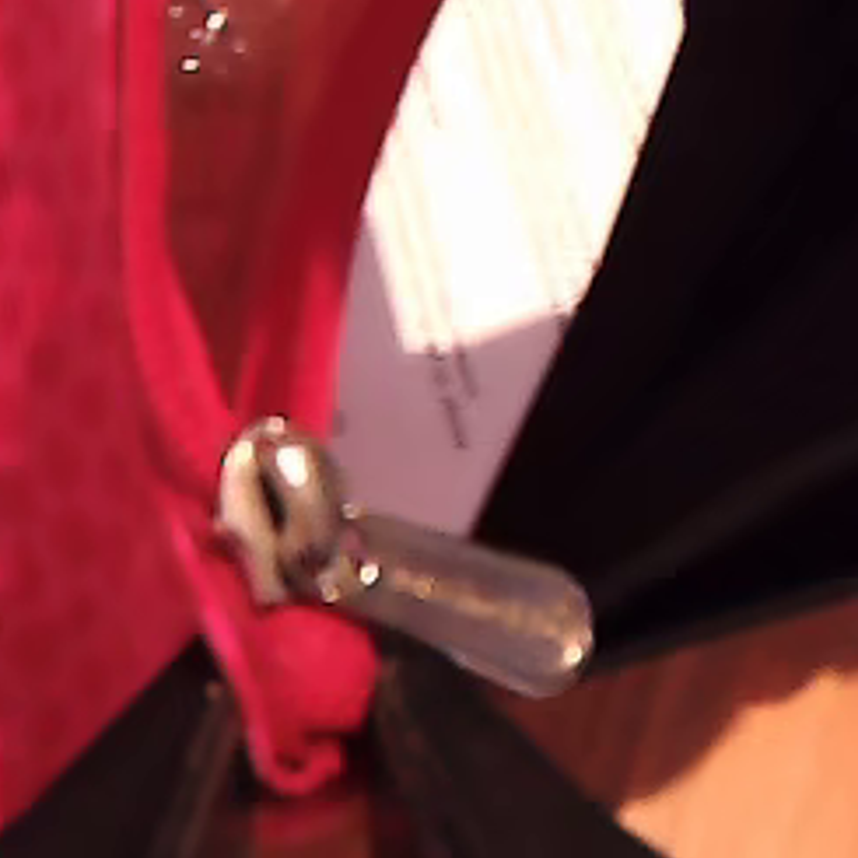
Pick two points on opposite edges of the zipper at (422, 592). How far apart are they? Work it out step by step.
Real span ≈ 3.0 cm
Opposite edges: (222, 485), (573, 674)
Span in the image = sqrt((573 - 222)^2 + (674 - 485)^2) = 399 px
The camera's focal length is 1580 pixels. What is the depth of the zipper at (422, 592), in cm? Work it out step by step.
Distance = focal length * real span / span in the image = 1580 * 3.0 / 399 = 11.9 cm
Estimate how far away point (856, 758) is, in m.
0.261
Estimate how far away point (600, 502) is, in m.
0.137
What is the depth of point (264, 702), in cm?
11.4
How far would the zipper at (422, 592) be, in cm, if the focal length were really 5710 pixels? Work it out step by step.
Distance = focal length * real span / span in the image = 5710 * 3.0 / 399 = 42.9 cm
